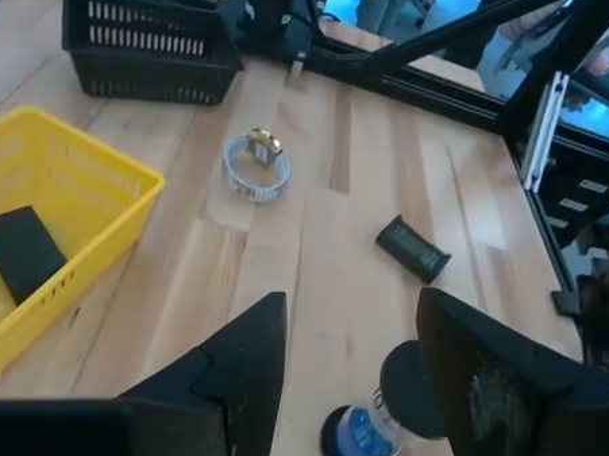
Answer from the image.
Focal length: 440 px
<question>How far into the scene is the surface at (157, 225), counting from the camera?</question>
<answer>0.34 meters.</answer>
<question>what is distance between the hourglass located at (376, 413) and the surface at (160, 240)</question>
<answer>Straight line: 0.20 meters.</answer>
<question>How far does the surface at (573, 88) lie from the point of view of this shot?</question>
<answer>About 1.97 meters.</answer>
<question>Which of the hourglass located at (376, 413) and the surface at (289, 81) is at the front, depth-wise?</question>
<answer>The hourglass located at (376, 413).</answer>
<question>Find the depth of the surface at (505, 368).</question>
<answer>About 0.07 meters from the camera.</answer>
